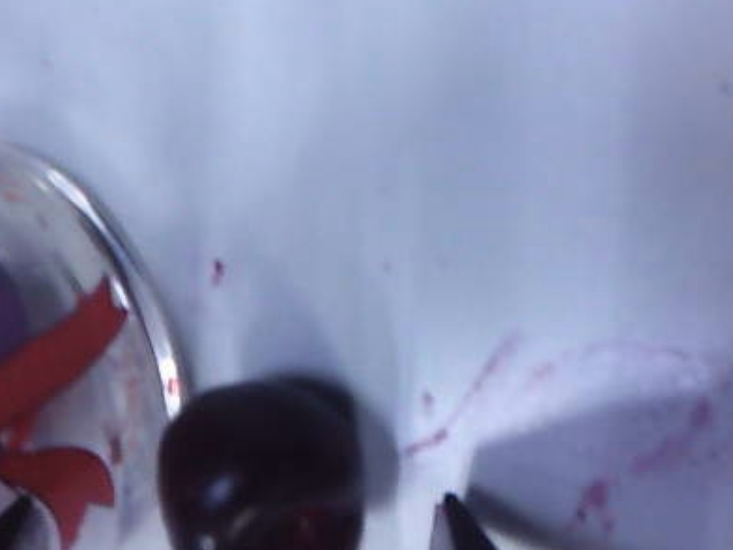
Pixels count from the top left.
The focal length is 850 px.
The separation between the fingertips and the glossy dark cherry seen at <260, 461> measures 0.5 centimetres.
